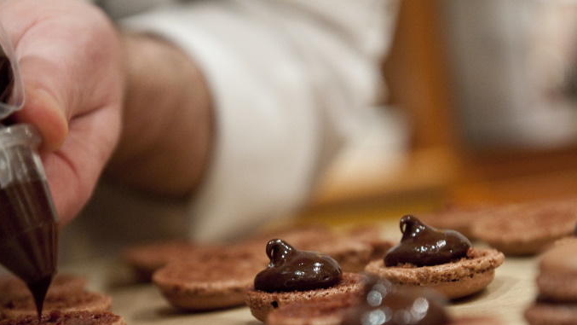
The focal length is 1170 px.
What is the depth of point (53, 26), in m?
0.425
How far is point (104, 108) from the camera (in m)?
0.453
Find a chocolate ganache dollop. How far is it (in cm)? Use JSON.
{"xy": [393, 310], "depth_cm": 31.0}
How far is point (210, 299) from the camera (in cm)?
43.5
